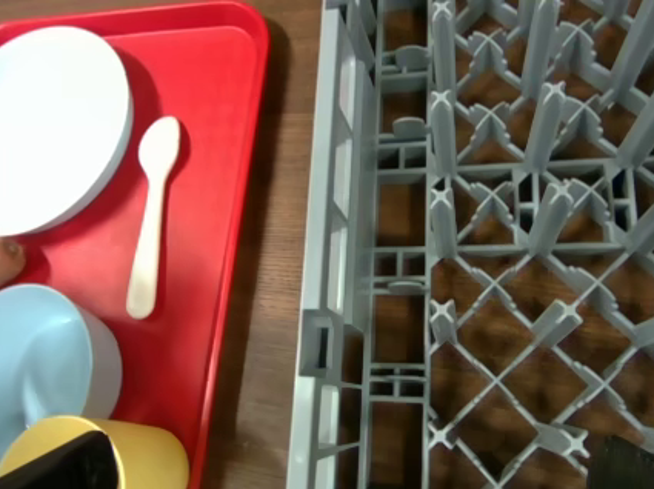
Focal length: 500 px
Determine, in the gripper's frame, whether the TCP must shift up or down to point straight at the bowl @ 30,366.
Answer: Move down.
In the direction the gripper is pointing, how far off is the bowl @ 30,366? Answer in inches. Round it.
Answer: About 9in along the axis.
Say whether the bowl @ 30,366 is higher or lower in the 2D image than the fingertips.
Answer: The bowl @ 30,366 is higher in the 2D image.
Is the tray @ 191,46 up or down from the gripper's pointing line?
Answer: You'd move up.
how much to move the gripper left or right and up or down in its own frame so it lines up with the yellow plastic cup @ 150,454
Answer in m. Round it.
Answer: It's 0.11m to the left and 0.14m down.
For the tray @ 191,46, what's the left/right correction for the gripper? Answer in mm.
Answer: Best guess: 133mm to the left.
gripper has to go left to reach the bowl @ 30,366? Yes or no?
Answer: yes
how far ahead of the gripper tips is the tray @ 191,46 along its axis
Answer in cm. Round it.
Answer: 37cm in the pointing direction.
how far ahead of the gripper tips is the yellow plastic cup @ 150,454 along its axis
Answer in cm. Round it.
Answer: Around 14cm to go.
